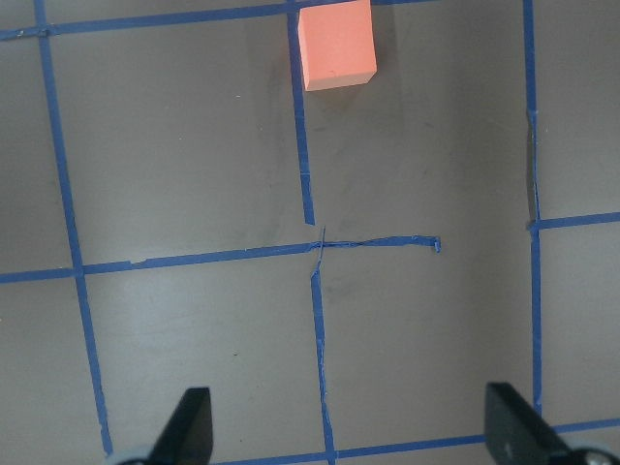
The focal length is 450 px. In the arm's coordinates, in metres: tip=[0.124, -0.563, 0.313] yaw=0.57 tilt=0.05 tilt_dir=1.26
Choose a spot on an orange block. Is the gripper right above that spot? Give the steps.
Orange block: at (336, 44)
Where the gripper would land: (314, 267)
Error right in the image ≈ 0.022 m
Error up in the image ≈ 0.207 m
Image right, in the arm's axes = (cos(yaw), sin(yaw)) = (cos(0.57), sin(0.57)) = (0.842, 0.540)
Image up, in the arm's axes = (-sin(yaw), cos(yaw)) = (-0.540, 0.842)
Move = error right × image right + error up × image up = 0.022 × (0.842, 0.540) + 0.207 × (-0.540, 0.842) = (-0.093, 0.186) m
Goal = tip + move = (0.124, -0.563) + (-0.093, 0.186) = (0.031, -0.377) m
Length of the move = √((-0.093)² + 0.186²) = 0.208 m
Lined up (within 0.02 m)? 0.208 ≥ 0.02, so no
